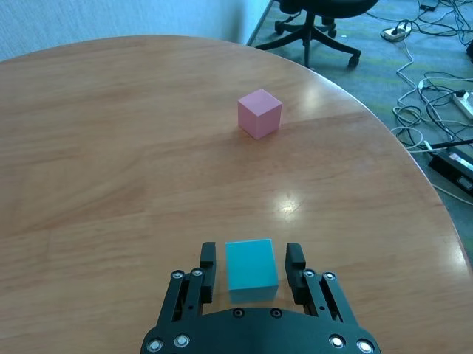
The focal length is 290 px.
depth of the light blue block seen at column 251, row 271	17.2 centimetres
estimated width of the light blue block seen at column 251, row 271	2.9 centimetres
